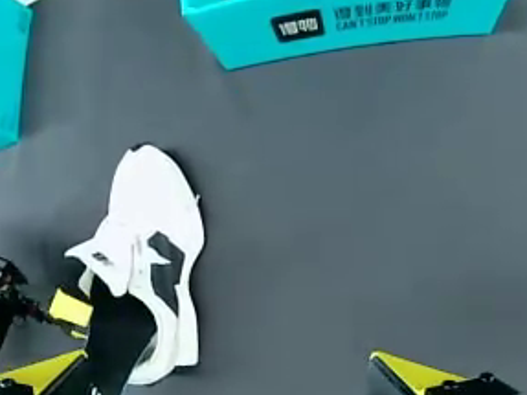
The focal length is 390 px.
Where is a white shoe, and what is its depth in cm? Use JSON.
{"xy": [142, 252], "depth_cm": 41.4}
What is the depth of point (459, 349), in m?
0.372
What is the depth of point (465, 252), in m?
0.381
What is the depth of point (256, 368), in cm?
44.7
